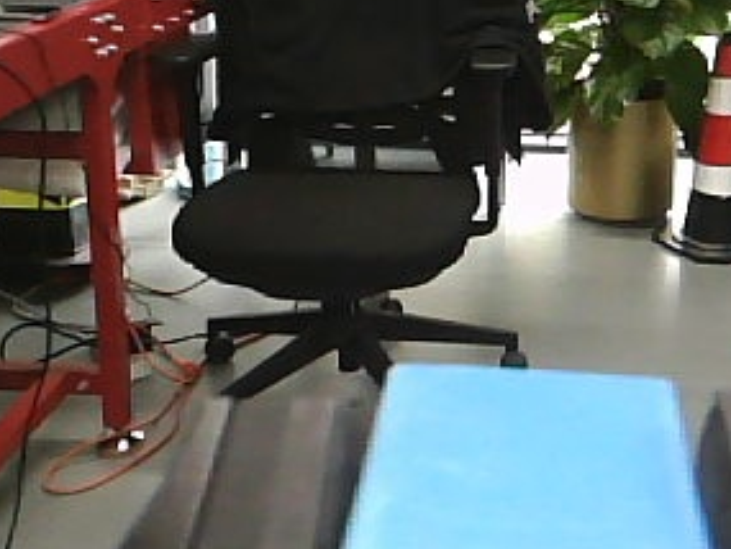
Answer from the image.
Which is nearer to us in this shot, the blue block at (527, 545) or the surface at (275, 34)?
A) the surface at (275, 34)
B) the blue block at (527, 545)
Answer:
B
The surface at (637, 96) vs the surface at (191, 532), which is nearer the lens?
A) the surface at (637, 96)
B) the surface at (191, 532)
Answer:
B
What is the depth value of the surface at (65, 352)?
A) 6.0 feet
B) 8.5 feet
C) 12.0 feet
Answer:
B
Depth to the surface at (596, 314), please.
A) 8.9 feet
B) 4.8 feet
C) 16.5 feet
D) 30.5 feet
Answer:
A
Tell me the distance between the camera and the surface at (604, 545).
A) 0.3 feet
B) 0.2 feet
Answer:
A
